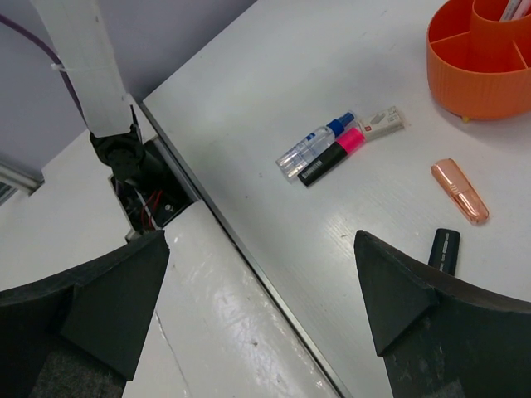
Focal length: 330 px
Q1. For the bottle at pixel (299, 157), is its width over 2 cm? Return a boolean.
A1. true

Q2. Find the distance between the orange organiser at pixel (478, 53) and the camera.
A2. roughly 35.6 cm

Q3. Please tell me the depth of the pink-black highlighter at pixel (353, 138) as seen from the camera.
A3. roughly 44.8 cm

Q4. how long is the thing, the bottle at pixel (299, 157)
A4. roughly 12.8 cm

